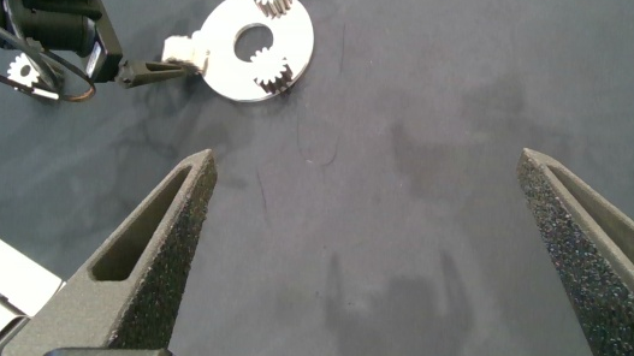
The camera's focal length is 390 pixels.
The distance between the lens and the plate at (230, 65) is 438 millimetres.
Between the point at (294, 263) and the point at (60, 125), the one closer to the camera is the point at (294, 263).
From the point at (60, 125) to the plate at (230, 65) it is 228 millimetres.
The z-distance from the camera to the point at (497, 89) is 381 millimetres.
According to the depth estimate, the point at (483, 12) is 401 millimetres from the camera.
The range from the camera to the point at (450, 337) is 343 millimetres.
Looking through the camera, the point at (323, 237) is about 386 millimetres away.
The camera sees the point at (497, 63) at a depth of 386 millimetres.
